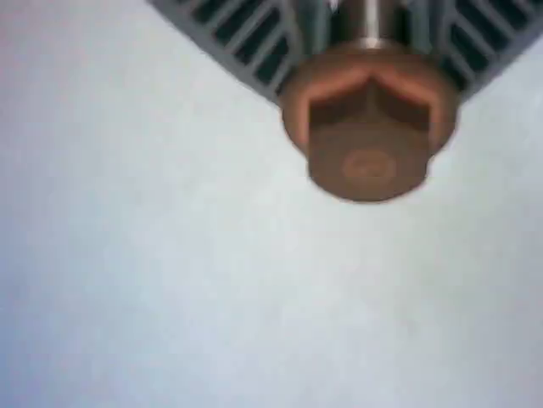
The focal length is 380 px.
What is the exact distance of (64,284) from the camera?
6.94 inches

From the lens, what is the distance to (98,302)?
0.185 metres

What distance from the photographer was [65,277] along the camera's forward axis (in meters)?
0.174

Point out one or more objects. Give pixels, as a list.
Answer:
- copper-coloured bolt (369, 127)
